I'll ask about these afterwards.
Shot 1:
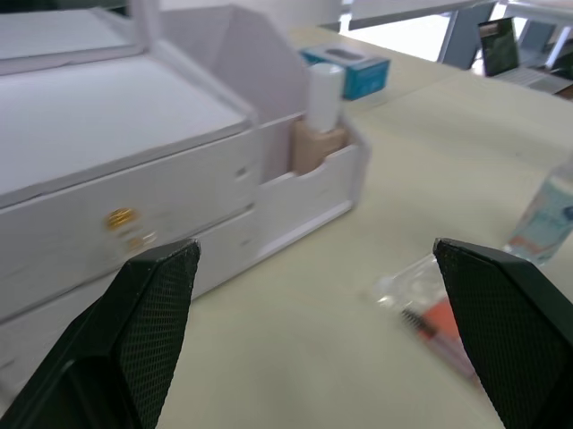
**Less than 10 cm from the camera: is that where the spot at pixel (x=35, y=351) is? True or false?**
False

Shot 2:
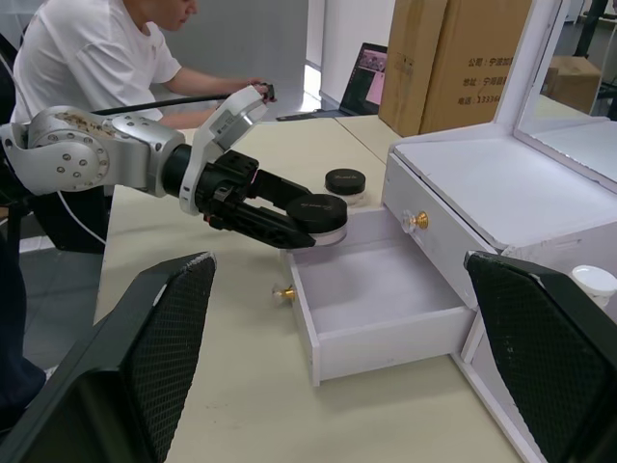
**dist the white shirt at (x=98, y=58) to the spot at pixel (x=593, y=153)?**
90.3 cm

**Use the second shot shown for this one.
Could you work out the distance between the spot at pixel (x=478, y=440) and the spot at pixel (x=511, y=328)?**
21.1 cm

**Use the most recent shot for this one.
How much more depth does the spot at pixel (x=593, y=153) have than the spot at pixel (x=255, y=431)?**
6.2 cm

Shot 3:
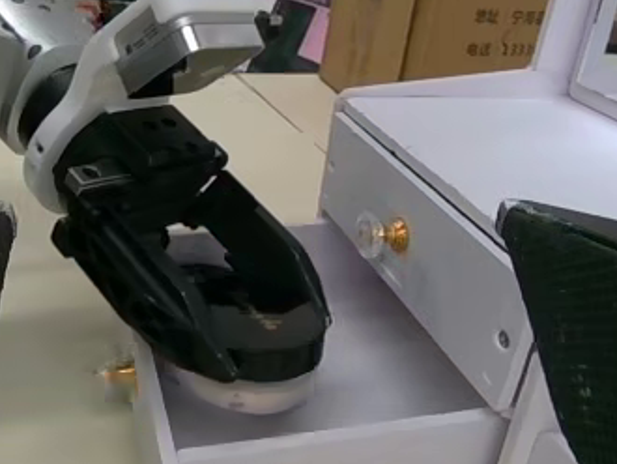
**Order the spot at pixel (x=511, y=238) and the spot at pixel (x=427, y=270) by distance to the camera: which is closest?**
The spot at pixel (x=511, y=238)

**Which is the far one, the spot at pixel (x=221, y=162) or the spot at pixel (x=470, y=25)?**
The spot at pixel (x=470, y=25)

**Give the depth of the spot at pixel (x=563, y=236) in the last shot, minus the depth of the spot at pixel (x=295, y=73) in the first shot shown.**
-20.2 cm

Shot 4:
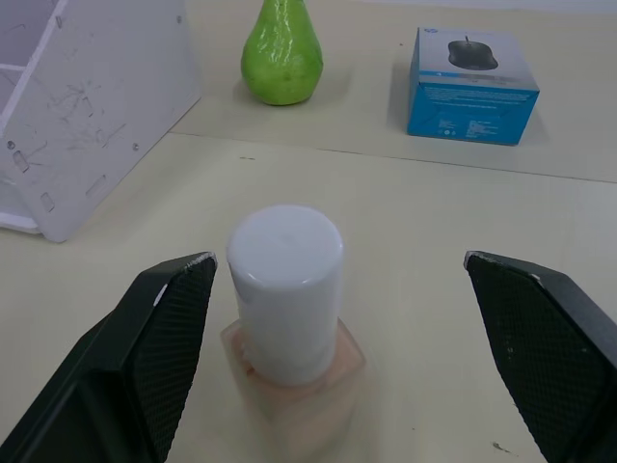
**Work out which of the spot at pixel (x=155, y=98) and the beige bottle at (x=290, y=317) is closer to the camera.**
The beige bottle at (x=290, y=317)

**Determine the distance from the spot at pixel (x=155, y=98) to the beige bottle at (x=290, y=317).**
25.6 cm

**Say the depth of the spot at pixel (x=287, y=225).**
8.1 cm

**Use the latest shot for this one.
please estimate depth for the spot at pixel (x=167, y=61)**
28.3 cm

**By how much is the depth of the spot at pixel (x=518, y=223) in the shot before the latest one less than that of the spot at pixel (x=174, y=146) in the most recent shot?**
18.1 cm

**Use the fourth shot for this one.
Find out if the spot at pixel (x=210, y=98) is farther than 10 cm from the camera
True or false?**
True

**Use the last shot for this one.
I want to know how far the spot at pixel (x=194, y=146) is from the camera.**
28.6 cm

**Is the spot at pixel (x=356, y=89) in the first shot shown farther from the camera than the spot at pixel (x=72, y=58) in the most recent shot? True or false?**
True

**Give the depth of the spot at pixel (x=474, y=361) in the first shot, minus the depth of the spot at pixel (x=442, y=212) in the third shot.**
-19.5 cm

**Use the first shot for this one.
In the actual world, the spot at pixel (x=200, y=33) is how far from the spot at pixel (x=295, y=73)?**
9.5 cm

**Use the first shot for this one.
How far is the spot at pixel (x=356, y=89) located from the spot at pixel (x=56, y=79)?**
38.8 cm

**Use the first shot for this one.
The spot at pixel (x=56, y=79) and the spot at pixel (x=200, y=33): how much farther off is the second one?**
9.6 cm

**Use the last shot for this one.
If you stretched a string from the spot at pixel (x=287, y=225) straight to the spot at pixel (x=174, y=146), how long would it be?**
23.6 cm

